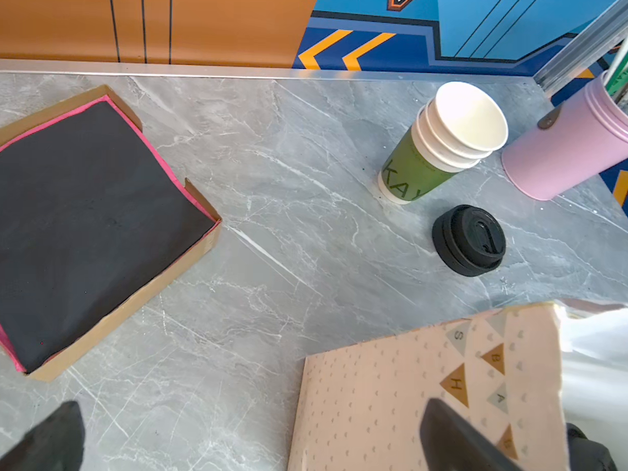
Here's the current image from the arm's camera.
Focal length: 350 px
Operator: farther from camera: the spot at (386, 33) or the spot at (200, 266)? Tell me briefly.
Robot: I'd go with the spot at (386, 33).
Operator: What is the distance between the camera and the spot at (542, 239)? Tell me briefly.
Robot: Its depth is about 60.1 centimeters.
Operator: Could you work out the distance between the spot at (269, 131) and the spot at (81, 332)? Tell me briefly.
Robot: About 33.4 centimeters apart.
Operator: How far do you reckon the spot at (200, 266) is from the spot at (542, 239)? Tell me briefly.
Robot: Around 52.4 centimeters.
Operator: Estimate how far from the lens the spot at (269, 131) is. Tell me briefly.
Robot: That's 48.4 centimeters.
